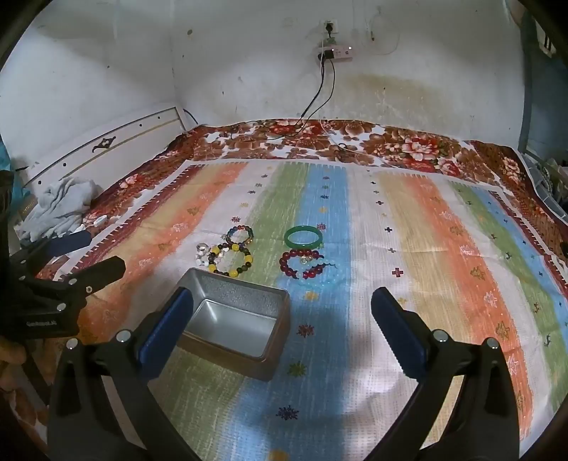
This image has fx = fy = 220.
Q: What is the distance between the camera and the surface at (255, 60)? Round it.
A: approximately 92 centimetres
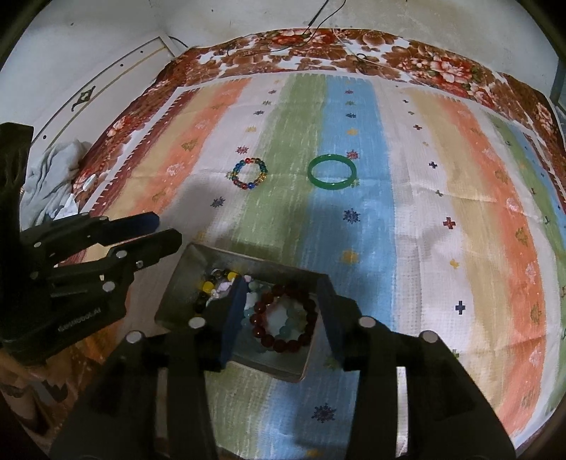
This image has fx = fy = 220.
Q: What is the distance between the camera and the surface at (383, 137)? Round it.
A: approximately 34 centimetres
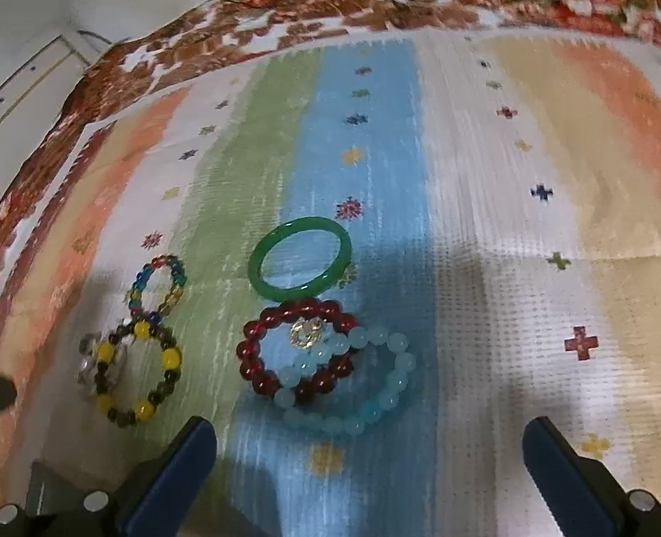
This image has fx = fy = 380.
Q: What is the distance between the camera and the surface at (73, 317)? Round it.
A: approximately 31 centimetres
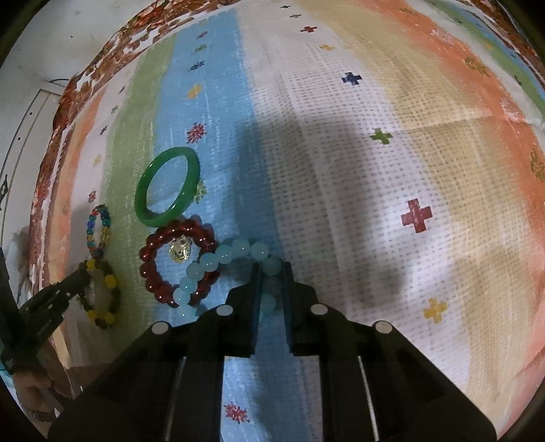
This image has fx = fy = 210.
Q: What is the distance between the camera and the surface at (400, 247)? Round it.
A: approximately 10 centimetres
